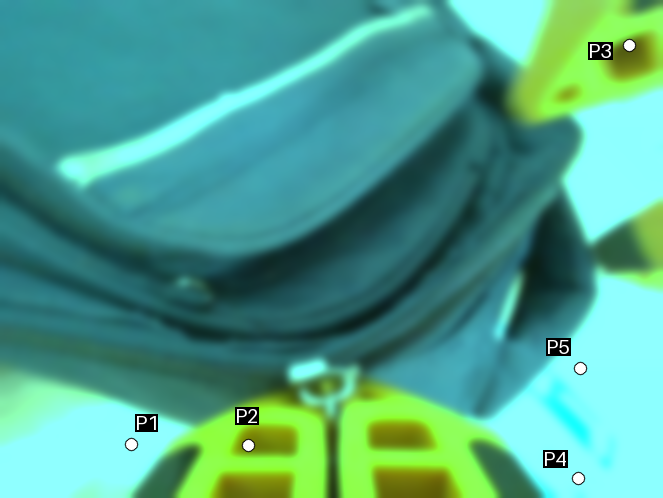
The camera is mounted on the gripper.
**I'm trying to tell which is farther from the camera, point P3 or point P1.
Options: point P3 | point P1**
point P1

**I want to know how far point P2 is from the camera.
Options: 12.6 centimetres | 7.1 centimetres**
7.1 centimetres

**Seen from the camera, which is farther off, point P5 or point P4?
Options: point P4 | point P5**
point P5

